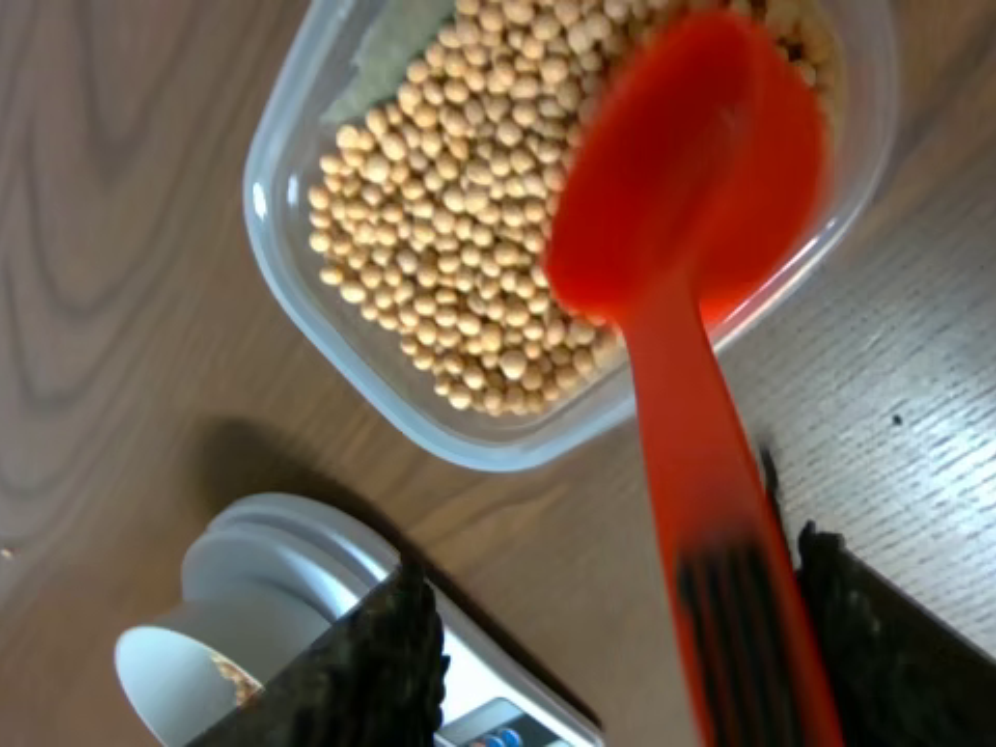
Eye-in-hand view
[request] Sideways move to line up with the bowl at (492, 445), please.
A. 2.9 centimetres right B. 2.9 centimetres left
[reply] B.
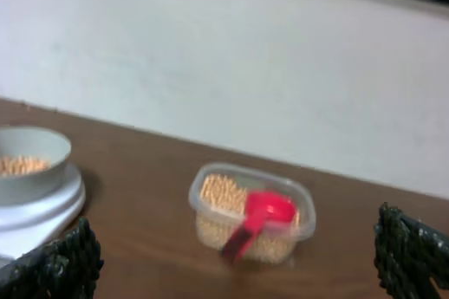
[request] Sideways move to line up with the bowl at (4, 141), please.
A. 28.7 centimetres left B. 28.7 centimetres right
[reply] A.
